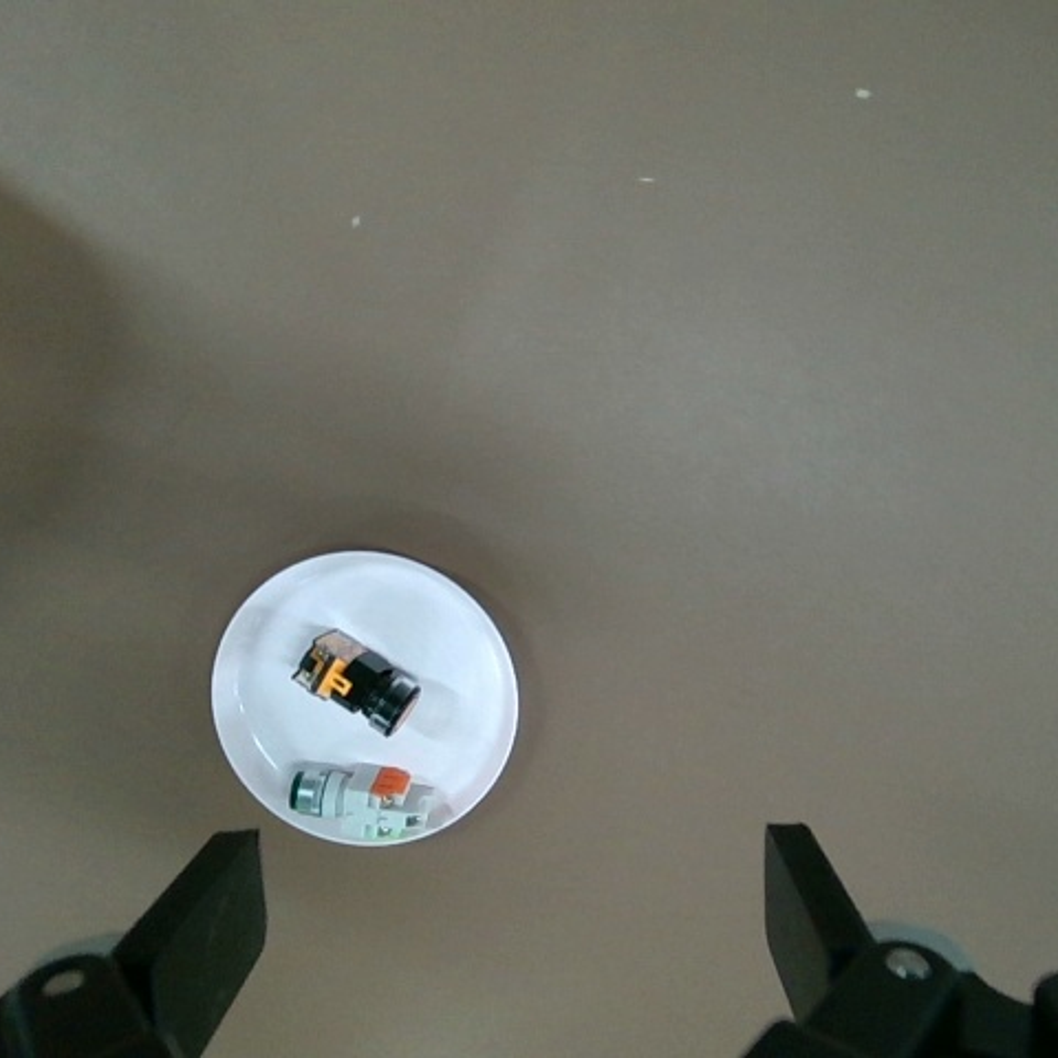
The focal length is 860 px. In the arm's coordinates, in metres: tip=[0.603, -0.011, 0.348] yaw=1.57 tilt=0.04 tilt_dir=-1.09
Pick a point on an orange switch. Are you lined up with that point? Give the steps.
Orange switch: pixel (360, 682)
Where the gripper would land: (564, 553)
Error right in the picture ≈ -0.117 m
Error up in the picture ≈ -0.068 m
Picture right, in the arm's axes = (cos(yaw), sin(yaw)) = (cos(1.57), sin(1.57)) = (0.001, 1.000)
Picture up, in the arm's axes = (-sin(yaw), cos(yaw)) = (-1.000, 0.001)
Move = error right × picture right + error up × picture up = -0.117 × (0.001, 1.000) + (-0.068) × (-1.000, 0.001) = (0.068, -0.117) m
Target = tip + move = (0.603, -0.011) + (0.068, -0.117) = (0.671, -0.128) m
Distance to move = √(0.068² + (-0.117)²) = 0.135 m
Lined up (within 0.02 m)? 0.135 ≥ 0.02, so no
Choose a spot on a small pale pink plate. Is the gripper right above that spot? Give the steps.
Small pale pink plate: pixel (459, 657)
Where the gripper would land: (564, 553)
Error right in the picture ≈ -0.064 m
Error up in the picture ≈ -0.062 m
Picture right, in the arm's axes = (cos(yaw), sin(yaw)) = (cos(1.57), sin(1.57)) = (0.001, 1.000)
Picture up, in the arm's axes = (-sin(yaw), cos(yaw)) = (-1.000, 0.001)
Move = error right × picture right + error up × picture up = -0.064 × (0.001, 1.000) + (-0.062) × (-1.000, 0.001) = (0.062, -0.064) m
Target = tip + move = (0.603, -0.011) + (0.062, -0.064) = (0.665, -0.075) m
Distance to move = √(0.062² + (-0.064)²) = 0.089 m
Lined up (within 0.02 m)? 0.089 ≥ 0.02, so no
